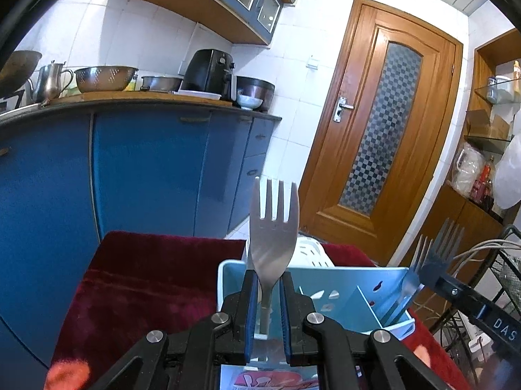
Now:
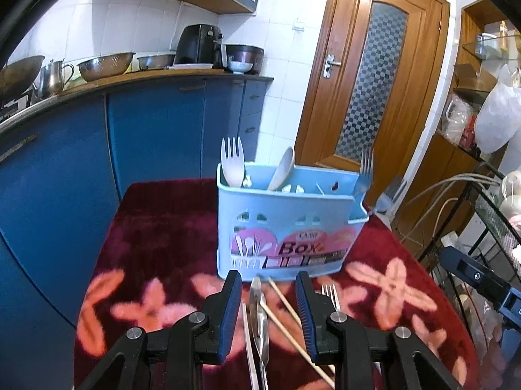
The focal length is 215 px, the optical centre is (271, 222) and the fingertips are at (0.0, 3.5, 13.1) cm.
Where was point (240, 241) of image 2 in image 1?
[249, 380]
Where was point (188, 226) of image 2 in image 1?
[173, 312]
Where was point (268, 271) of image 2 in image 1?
out of view
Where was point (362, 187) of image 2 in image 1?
[409, 287]
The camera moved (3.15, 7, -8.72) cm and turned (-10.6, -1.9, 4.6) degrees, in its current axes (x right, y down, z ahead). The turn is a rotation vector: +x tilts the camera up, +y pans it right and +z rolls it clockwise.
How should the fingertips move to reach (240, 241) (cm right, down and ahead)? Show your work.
In image 1: (249, 380)
Lens distortion: too large to triangulate
Depth by eye ≈ 23.5 cm
Right of the camera = (x - centre x) * depth / focal length = (240 - 271) * 23.5 / 215 = -3.4 cm
Down from the camera = (y - centre y) * depth / focal length = (241 - 222) * 23.5 / 215 = 2.1 cm
From the fingertips = (right, down, depth) - fingertips = (-3.4, 2.1, 23.5) - (0.0, 3.5, 13.1) = (-3.4, -1.4, 10.4) cm
Between the fingers? no
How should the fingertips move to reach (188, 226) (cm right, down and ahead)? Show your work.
In image 1: (173, 312)
Lens distortion: too large to triangulate
Depth by eye ≈ 34.2 cm
Right of the camera ≈ -13.9 cm
Down from the camera ≈ 0.6 cm
From the fingertips = (right, down, depth) - fingertips = (-13.9, 0.6, 34.2) - (0.0, 3.5, 13.1) = (-13.9, -2.9, 21.1) cm
Between the fingers? no
